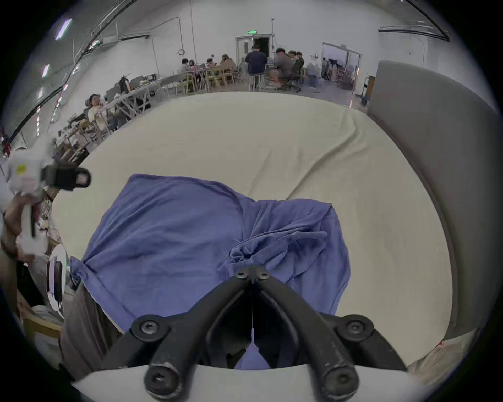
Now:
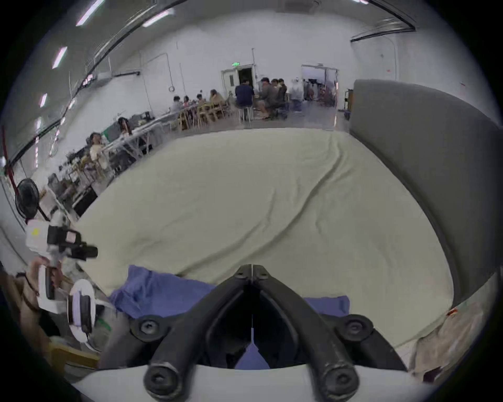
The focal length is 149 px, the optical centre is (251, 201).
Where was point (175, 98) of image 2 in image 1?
[184, 61]
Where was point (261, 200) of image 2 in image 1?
[250, 163]
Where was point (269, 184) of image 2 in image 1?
[264, 146]
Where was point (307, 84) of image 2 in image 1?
[327, 63]
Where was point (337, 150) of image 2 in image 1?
[352, 124]
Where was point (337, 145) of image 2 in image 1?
[352, 120]
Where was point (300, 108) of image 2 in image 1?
[315, 85]
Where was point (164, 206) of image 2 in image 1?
[140, 164]
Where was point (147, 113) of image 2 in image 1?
[153, 75]
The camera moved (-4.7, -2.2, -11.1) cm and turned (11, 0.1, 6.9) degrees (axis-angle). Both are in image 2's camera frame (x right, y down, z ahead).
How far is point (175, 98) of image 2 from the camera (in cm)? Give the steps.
In image 1: (184, 61)
Lens distortion: too large to triangulate
Estimated depth ≈ 382.0 cm
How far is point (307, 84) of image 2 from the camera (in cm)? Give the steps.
In image 1: (327, 63)
Lens distortion: too large to triangulate
Estimated depth ≈ 511.9 cm
